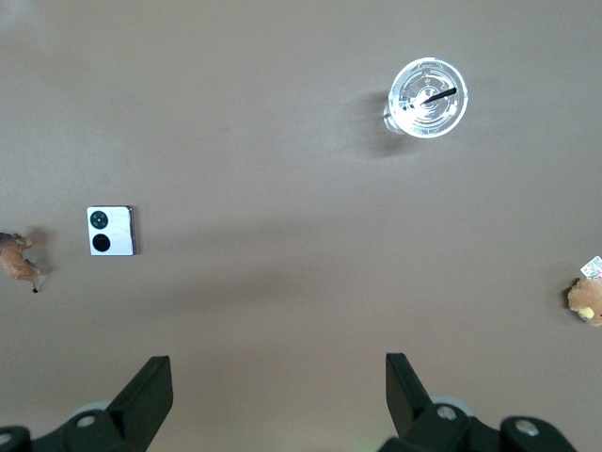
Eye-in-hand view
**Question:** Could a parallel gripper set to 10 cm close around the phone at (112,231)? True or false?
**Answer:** true

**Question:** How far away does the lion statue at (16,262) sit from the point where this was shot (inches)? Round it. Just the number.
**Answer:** 25

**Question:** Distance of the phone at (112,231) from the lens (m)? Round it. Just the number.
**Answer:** 0.62

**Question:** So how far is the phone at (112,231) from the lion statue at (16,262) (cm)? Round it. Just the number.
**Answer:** 18

